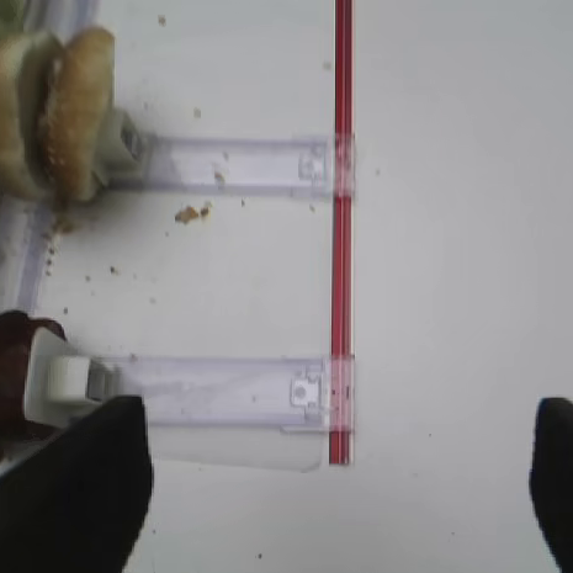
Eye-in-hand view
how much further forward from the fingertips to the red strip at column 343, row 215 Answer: The red strip at column 343, row 215 is 23 centimetres ahead.
